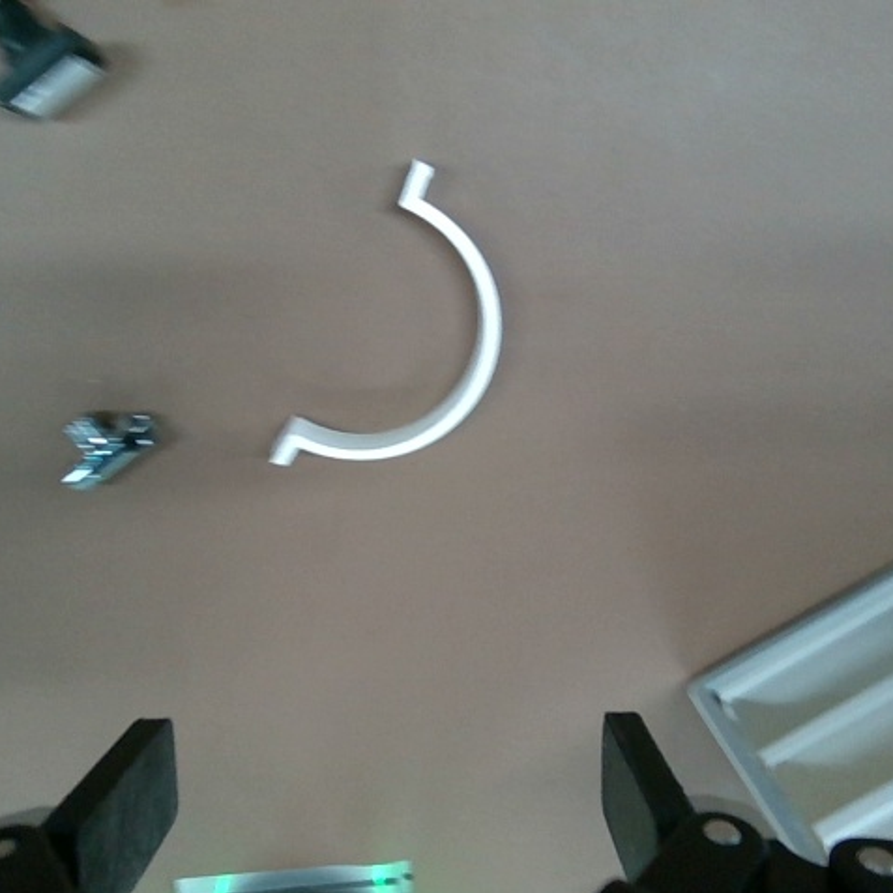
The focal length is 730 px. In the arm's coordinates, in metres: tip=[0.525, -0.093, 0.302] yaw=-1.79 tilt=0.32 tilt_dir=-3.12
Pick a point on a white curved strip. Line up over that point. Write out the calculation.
White curved strip: pixel (302, 435)
Where the gripper would land: (380, 366)
Gap right in the picture ≈ -0.049 m
Gap up in the picture ≈ -0.037 m
Picture right, in the arm's axes = (cos(yaw), sin(yaw)) = (cos(-1.79), sin(-1.79)) = (-0.217, -0.976)
Picture up, in the arm's axes = (-sin(yaw), cos(yaw)) = (0.976, -0.217)
Move = gap right × picture right + gap up × picture up = -0.049 × (-0.217, -0.976) + (-0.037) × (0.976, -0.217) = (-0.025, 0.056) m
New position = tip + move = (0.525, -0.093) + (-0.025, 0.056) = (0.500, -0.037) m
Distance to move = √((-0.025)² + 0.056²) = 0.061 m
Lined up before the move (within 0.02 m)? 0.061 ≥ 0.02, so no
